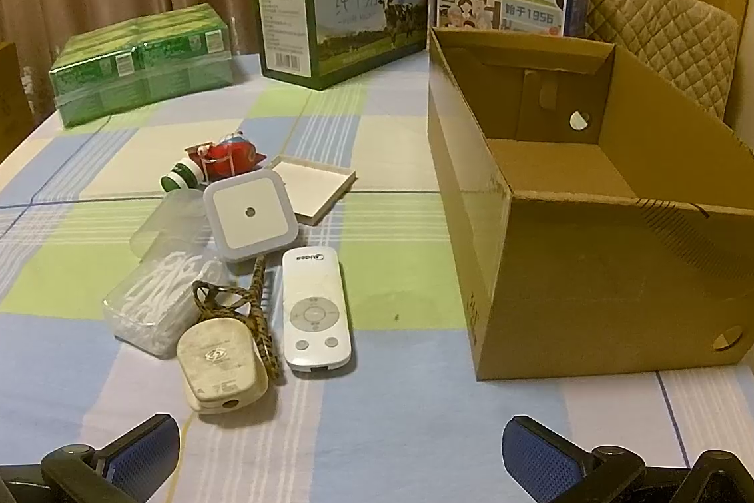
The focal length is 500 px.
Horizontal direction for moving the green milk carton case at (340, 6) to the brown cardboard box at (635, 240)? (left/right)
right

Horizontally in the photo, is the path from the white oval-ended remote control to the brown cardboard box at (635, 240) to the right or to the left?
right

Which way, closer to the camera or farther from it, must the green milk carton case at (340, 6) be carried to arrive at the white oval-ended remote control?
closer

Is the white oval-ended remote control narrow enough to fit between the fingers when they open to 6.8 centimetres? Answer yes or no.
Yes.

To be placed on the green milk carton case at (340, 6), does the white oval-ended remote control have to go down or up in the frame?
up

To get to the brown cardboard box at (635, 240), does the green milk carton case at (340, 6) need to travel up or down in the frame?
down

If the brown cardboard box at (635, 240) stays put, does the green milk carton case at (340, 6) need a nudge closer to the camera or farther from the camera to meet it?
closer

